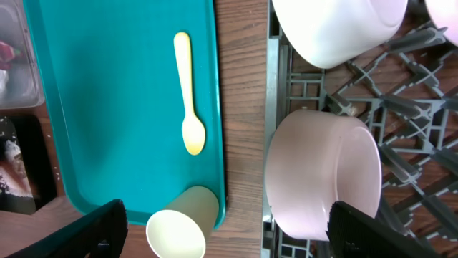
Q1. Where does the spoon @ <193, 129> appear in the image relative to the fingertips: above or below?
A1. The spoon @ <193, 129> appears above the fingertips in the image.

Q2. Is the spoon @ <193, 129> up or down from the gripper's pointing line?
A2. In the gripper's frame, the vertical direction toward the spoon @ <193, 129> is down.

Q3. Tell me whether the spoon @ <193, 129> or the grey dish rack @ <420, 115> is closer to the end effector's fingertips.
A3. Checking the spoon @ <193, 129> against the grey dish rack @ <420, 115>, the one nearer my gripper is the grey dish rack.

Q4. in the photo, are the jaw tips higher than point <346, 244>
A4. Yes.

